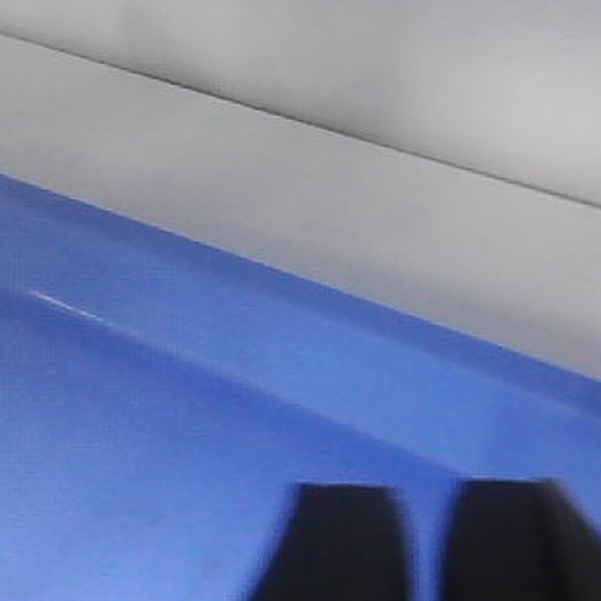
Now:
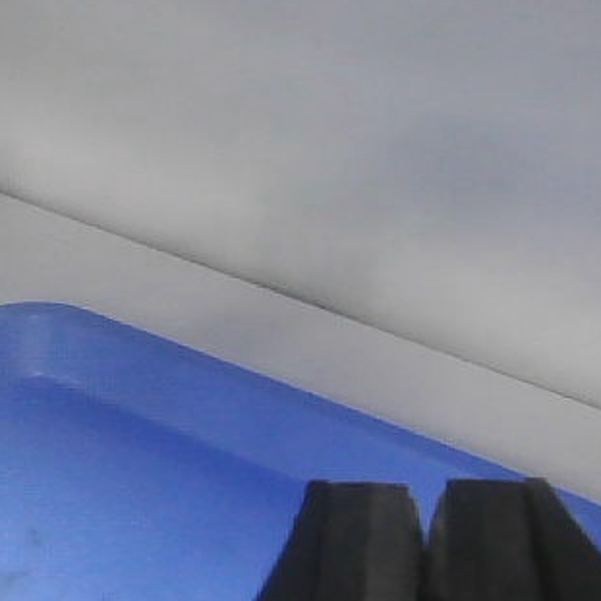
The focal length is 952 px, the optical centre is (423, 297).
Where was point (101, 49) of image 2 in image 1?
out of view
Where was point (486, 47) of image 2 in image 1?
out of view
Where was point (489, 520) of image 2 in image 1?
on the gripper
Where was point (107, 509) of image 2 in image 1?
out of view
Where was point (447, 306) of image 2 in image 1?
[501, 118]
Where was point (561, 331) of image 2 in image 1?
out of view
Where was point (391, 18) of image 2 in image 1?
out of view
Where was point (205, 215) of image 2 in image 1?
[182, 22]
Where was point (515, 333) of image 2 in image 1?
[596, 148]
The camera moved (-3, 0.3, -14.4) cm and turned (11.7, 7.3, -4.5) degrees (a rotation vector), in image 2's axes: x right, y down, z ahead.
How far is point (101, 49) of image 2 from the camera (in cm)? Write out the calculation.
In image 1: out of view, so can't triangulate
Estimated depth ≈ 59.9 cm
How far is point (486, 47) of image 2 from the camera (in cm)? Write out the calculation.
In image 1: out of view, so can't triangulate
Estimated depth ≈ 48.8 cm
